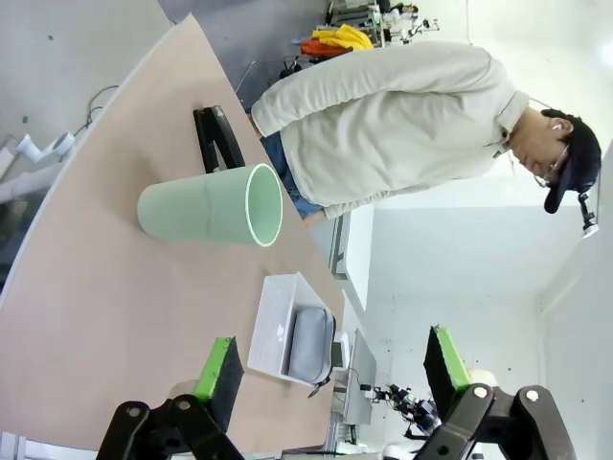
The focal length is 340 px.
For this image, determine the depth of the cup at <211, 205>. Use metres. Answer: 0.33
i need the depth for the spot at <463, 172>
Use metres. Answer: 0.85
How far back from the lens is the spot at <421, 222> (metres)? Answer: 3.14
